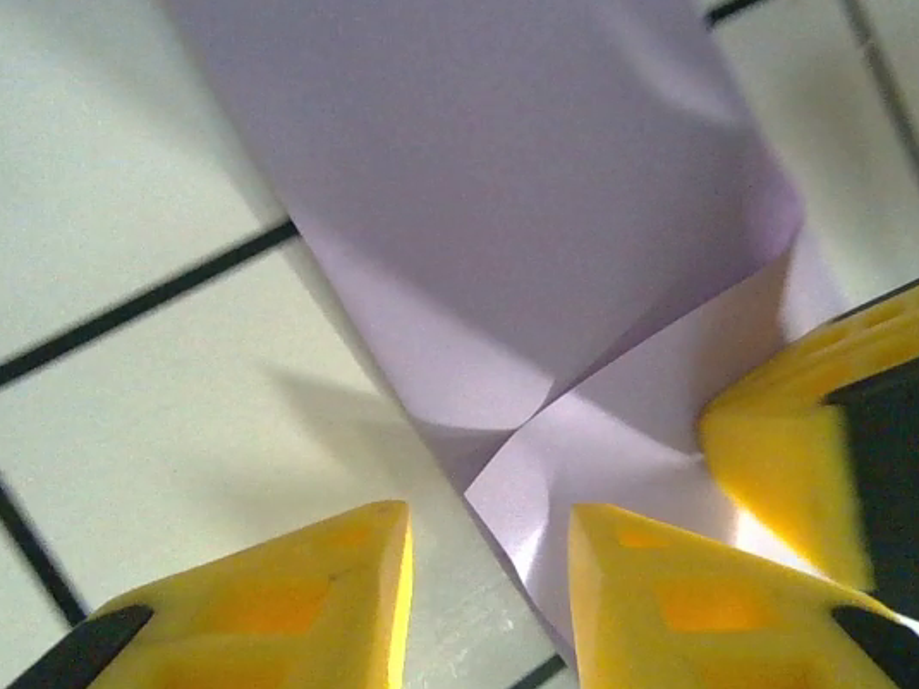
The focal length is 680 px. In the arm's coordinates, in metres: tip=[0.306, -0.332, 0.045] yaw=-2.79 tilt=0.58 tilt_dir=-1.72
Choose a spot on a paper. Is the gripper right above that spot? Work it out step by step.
Paper: at (468, 69)
Where the gripper would land: (427, 475)
Offset right in the picture ≈ 0.007 m
Offset up in the picture ≈ 0.078 m
Picture right, in the arm's axes = (cos(yaw), sin(yaw)) = (cos(-2.79), sin(-2.79)) = (-0.939, -0.344)
Picture up, in the arm's axes = (-sin(yaw), cos(yaw)) = (0.344, -0.939)
Move = offset right × picture right + offset up × picture up = 0.007 × (-0.939, -0.344) + 0.078 × (0.344, -0.939) = (0.020, -0.076) m
New position = tip + move = (0.306, -0.332) + (0.020, -0.076) = (0.326, -0.408) m
Distance to move = √(0.020² + (-0.076)²) = 0.079 m
Lined up (within 0.02 m)? 0.079 ≥ 0.02, so no
